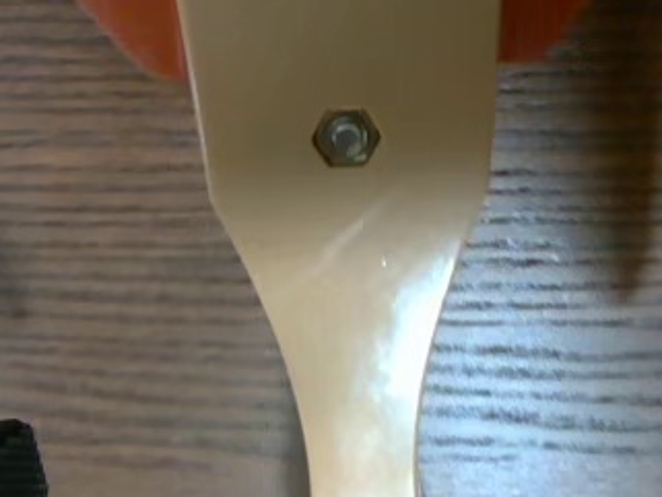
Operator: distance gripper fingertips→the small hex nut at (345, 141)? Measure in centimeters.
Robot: 4.7 cm
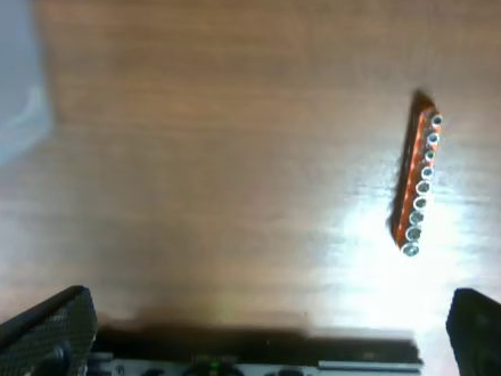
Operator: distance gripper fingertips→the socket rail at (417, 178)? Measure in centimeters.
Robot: 21.7 cm
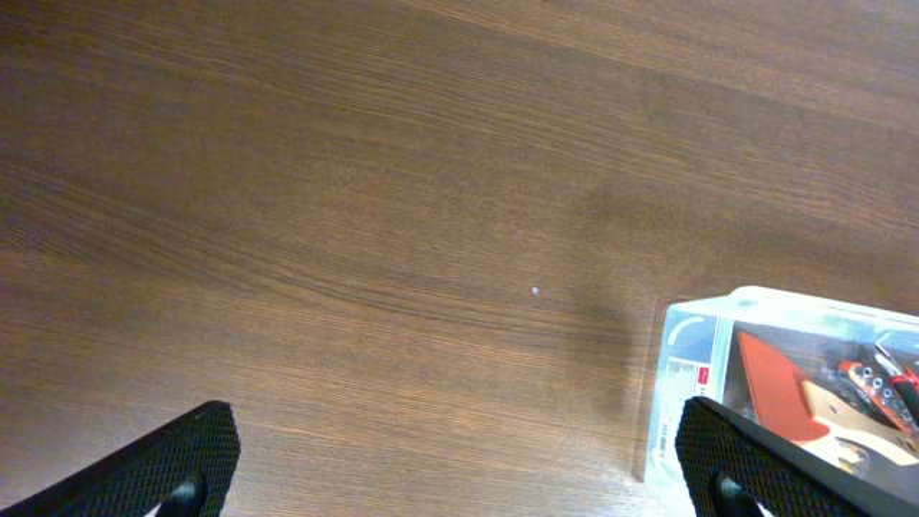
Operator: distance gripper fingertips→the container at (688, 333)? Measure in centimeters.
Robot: 37.6 cm
